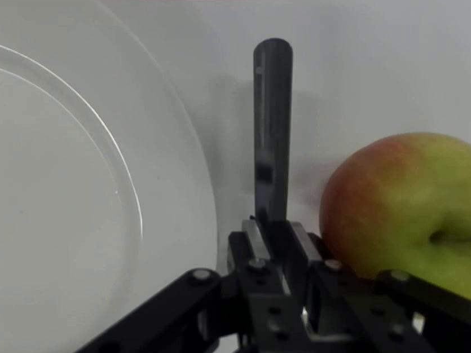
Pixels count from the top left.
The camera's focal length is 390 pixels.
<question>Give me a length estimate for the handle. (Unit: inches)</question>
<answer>3.0 inches.</answer>
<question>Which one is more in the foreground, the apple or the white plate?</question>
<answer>The apple.</answer>
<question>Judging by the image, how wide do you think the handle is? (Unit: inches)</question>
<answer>0.6 inches.</answer>
